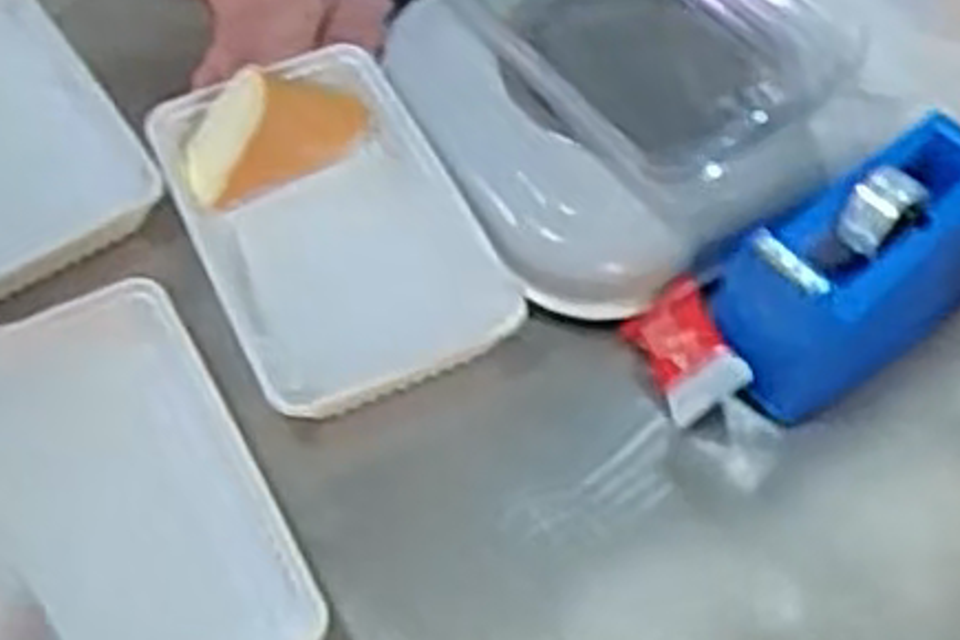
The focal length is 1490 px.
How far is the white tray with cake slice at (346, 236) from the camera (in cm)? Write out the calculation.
Edges: (282, 66), (425, 382)
True size ≈ 17.5 cm
Size in the image = √((425 - 282)² + (382 - 66)²) = 347 px
Distance from the camera = focal length × true size / size in the image = 1490 × 17.5 / 347 = 75.1 cm
